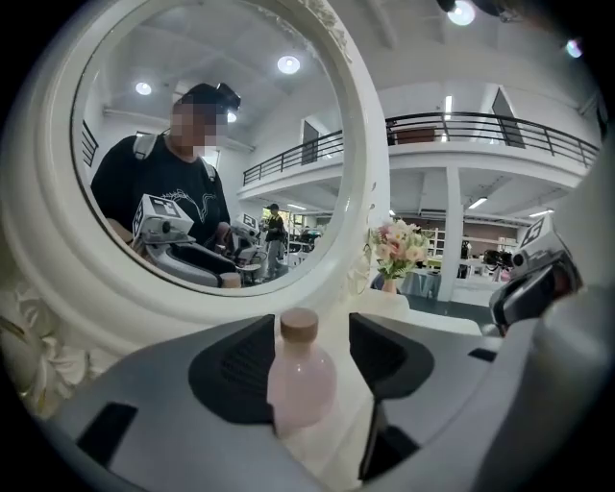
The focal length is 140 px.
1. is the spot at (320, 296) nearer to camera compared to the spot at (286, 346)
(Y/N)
N
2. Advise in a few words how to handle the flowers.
Gently, without crushing the petals.
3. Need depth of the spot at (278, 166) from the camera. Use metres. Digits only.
4.256
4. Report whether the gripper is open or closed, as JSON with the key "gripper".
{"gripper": "open"}
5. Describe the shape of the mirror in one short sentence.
The mirror is round.
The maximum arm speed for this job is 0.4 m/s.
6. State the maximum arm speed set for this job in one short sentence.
The maximum arm speed is 0.4 m/s.
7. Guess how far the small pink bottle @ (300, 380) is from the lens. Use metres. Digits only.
0.094
